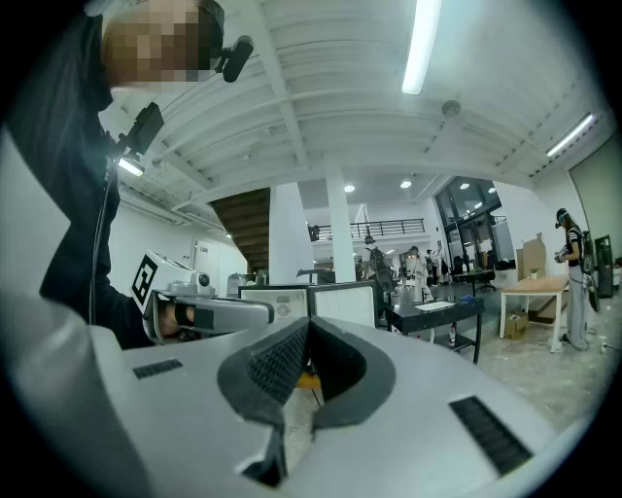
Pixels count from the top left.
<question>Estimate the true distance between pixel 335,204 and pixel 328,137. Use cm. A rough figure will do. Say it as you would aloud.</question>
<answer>ninety-one centimetres</answer>
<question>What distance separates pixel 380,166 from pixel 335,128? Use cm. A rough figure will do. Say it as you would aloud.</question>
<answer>seventy-nine centimetres</answer>
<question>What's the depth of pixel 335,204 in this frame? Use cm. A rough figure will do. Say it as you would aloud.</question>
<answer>one hundred seventy-one centimetres</answer>
